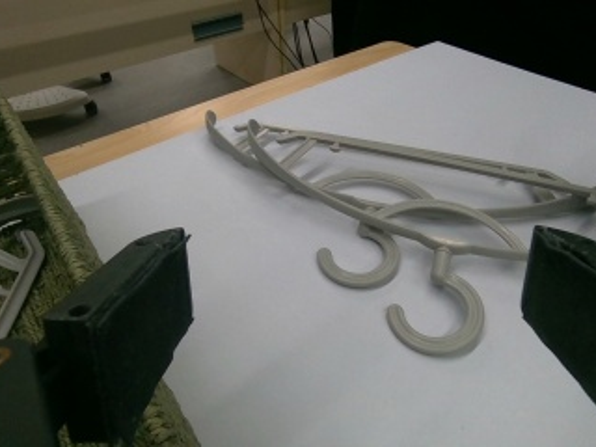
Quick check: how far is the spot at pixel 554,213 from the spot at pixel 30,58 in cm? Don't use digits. One hundred forty centimetres.
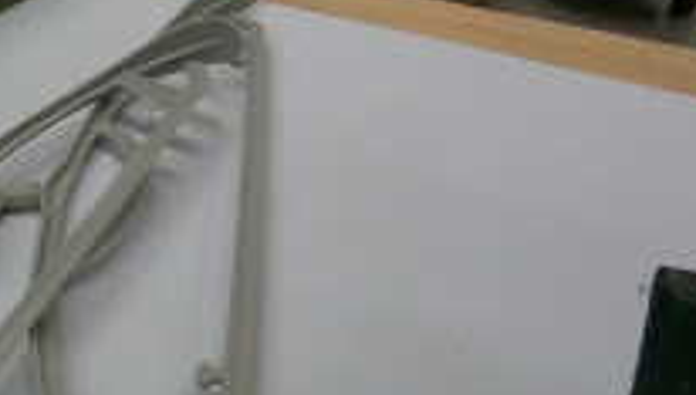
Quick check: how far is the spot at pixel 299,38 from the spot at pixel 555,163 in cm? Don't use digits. Nineteen centimetres.
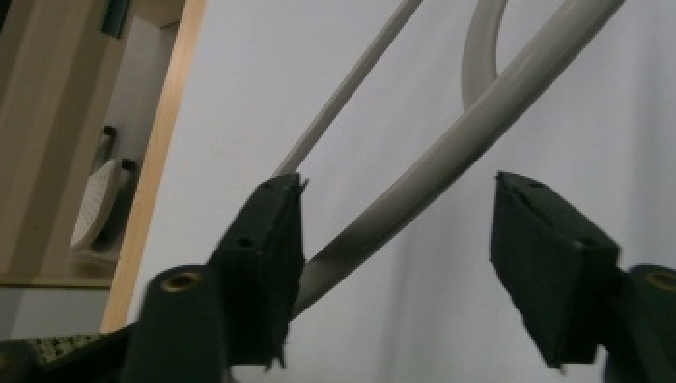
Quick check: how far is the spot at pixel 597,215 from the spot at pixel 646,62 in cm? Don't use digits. Eight centimetres.
